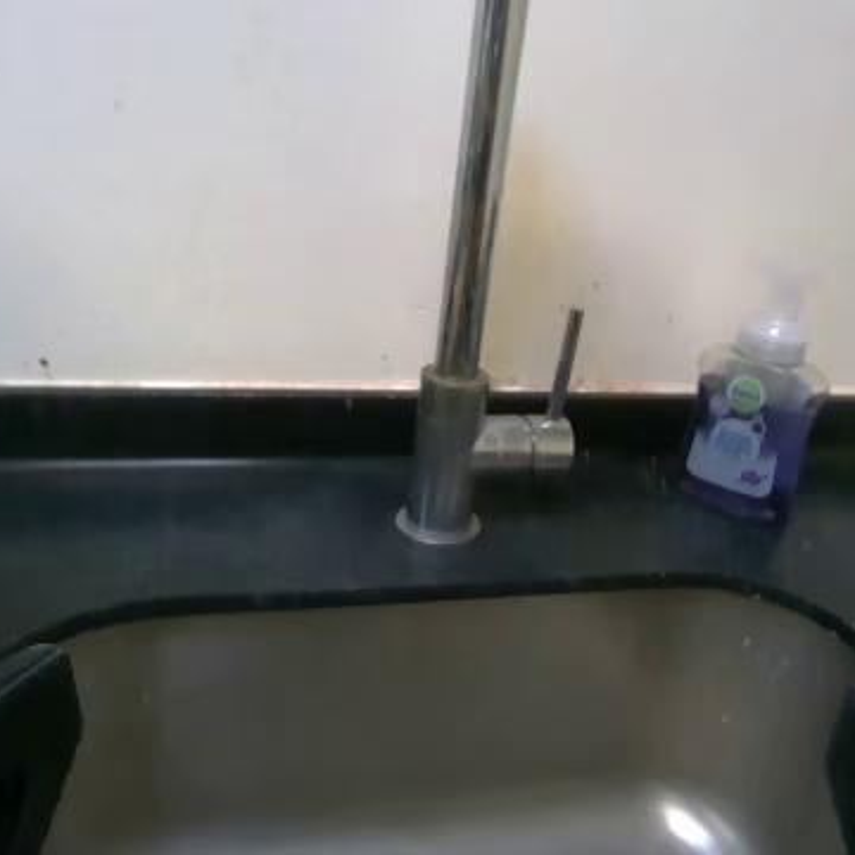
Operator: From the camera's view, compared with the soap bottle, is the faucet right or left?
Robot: left
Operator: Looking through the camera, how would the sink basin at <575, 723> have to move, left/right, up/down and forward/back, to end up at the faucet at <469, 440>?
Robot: 63 millimetres to the left, 164 millimetres up and 33 millimetres back
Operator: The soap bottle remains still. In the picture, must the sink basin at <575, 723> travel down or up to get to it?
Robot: up
